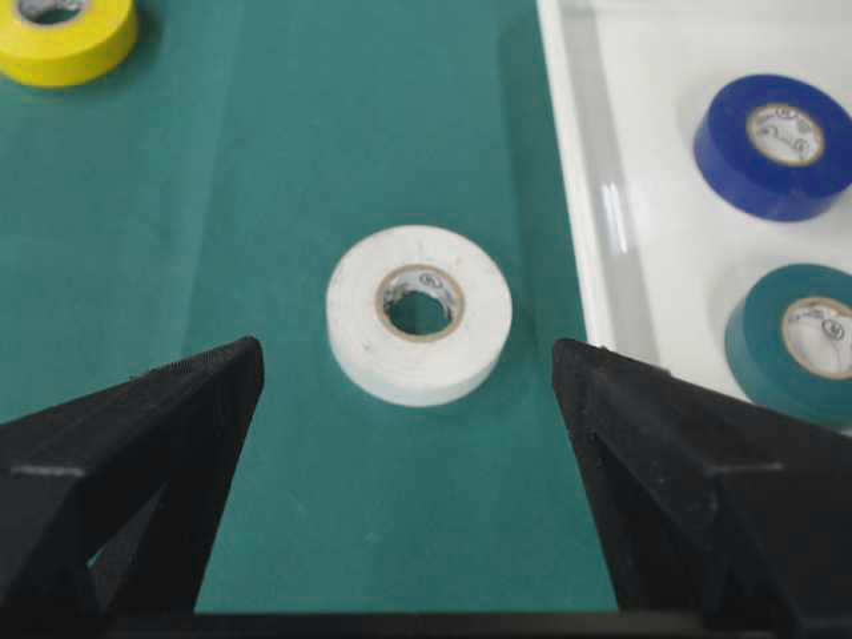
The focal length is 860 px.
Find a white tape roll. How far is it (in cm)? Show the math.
Location: (433, 369)
Edge pixels: (326, 316), (510, 316)
Apparent size = 510 − 326 = 184 px
True size ≈ 7.3 cm
Distance from the camera = focal length × true size ÷ apparent size = 860 × 7.3 ÷ 184 = 34.1 cm
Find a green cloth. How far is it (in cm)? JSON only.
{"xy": [191, 192], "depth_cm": 38.0}
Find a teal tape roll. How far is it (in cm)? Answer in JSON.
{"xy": [788, 336], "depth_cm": 34.9}
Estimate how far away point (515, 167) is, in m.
0.399
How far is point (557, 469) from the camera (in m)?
0.335
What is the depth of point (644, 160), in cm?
40.7
